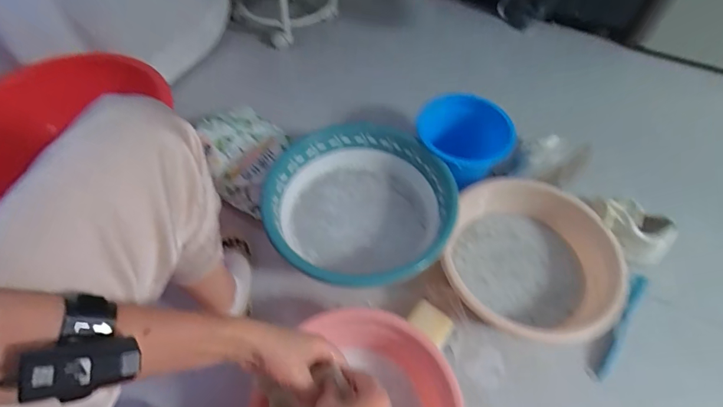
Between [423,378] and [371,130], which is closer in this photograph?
[423,378]

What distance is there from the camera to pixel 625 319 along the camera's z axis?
2.398 feet

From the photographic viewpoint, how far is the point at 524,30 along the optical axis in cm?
125.8

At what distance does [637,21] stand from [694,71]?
0.219m

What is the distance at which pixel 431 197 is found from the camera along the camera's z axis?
83.2cm

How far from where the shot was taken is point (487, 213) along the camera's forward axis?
86.0cm

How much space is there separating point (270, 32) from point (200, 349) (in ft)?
3.442

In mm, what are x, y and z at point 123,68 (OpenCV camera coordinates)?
(-427, -243, 727)

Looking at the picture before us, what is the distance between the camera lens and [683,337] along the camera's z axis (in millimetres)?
695

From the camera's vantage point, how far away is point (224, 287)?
25.71 inches

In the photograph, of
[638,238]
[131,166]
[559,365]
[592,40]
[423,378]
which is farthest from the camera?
[592,40]

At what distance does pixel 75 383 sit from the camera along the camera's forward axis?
0.280 meters

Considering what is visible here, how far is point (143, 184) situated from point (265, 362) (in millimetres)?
217

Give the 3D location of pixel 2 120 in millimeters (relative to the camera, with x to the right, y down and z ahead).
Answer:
(-658, -152, 743)

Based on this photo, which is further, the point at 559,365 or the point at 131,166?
the point at 559,365

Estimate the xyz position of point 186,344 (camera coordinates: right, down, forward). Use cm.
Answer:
(-16.1, 12.9, 37.3)

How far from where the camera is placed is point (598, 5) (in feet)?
3.772

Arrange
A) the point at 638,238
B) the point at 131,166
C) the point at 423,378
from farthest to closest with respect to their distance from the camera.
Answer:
the point at 638,238 > the point at 423,378 > the point at 131,166

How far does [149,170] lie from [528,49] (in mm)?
1270

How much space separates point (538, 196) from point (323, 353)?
57.3cm

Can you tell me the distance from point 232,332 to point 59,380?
140 millimetres

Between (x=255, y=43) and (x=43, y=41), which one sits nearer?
(x=43, y=41)

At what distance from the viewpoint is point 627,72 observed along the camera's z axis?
124.9 cm
